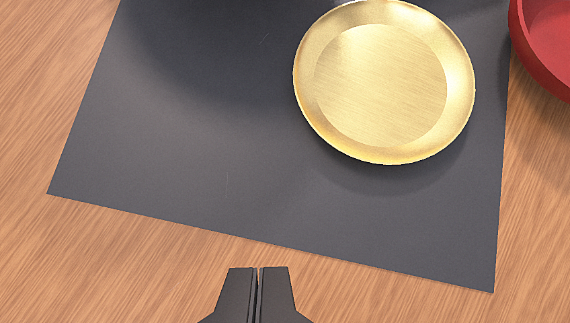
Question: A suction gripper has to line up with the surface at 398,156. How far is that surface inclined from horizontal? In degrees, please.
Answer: 36°

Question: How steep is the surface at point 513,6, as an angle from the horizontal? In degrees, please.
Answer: 86°

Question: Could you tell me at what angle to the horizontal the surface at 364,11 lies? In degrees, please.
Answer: 35°

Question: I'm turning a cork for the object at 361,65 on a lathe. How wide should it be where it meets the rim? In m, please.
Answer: 0.133 m

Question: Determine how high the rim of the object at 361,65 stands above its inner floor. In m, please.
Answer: 0.011 m

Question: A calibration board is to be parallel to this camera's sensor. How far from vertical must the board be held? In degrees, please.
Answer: 75°

